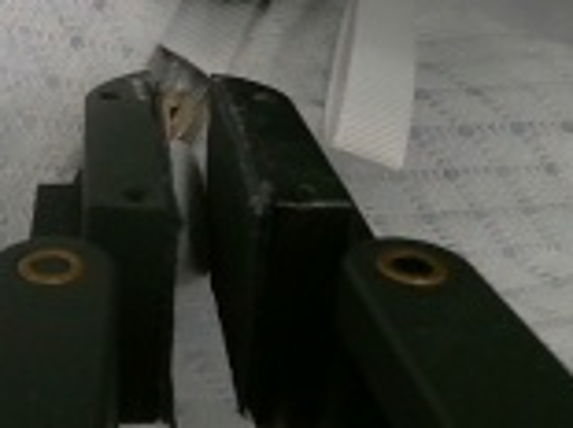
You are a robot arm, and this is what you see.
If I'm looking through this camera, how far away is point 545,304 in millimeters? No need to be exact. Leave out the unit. 137
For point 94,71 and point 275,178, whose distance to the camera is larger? point 94,71
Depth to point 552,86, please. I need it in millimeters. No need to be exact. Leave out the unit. 128
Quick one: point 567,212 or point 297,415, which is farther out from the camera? point 567,212
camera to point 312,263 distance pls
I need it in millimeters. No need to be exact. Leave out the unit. 76
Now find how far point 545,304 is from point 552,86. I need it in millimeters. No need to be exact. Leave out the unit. 34
